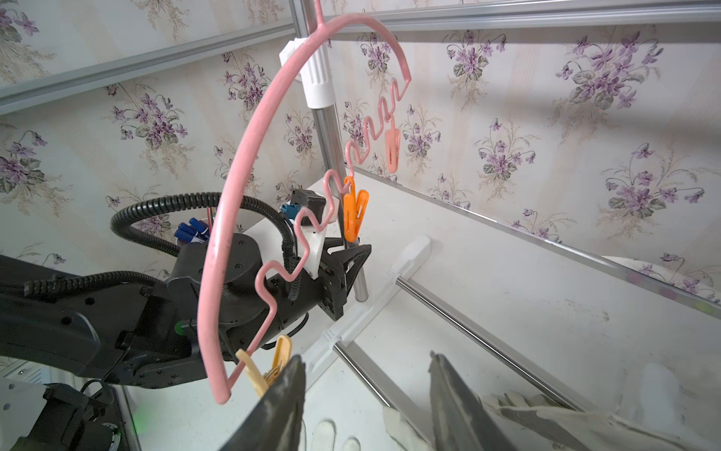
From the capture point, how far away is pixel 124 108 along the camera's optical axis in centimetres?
49.7

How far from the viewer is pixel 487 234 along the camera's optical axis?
0.590 metres

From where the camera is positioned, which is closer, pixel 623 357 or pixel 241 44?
pixel 623 357

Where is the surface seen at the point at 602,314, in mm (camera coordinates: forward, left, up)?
(431, -408, -145)

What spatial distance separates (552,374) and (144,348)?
0.501m

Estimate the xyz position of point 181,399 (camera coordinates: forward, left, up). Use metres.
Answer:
(0.414, 0.298, -0.268)

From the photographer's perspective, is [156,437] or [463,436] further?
[156,437]

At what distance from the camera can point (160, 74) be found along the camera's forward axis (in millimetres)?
518

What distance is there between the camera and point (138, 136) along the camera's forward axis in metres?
0.527

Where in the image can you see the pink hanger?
(219, 253)

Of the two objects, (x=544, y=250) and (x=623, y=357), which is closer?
(x=623, y=357)

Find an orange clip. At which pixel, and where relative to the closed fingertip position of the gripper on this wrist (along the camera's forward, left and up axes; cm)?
(355, 215), offset (21.1, 1.0, 6.0)

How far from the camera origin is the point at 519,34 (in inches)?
18.06

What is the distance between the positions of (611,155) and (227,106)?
825 millimetres

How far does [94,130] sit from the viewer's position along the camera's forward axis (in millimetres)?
478

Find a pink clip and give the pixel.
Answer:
(392, 146)

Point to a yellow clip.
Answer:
(282, 350)

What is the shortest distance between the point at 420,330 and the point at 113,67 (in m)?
0.692

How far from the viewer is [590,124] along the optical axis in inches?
18.07

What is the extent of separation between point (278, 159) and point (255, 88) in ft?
0.625

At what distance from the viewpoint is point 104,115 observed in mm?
479
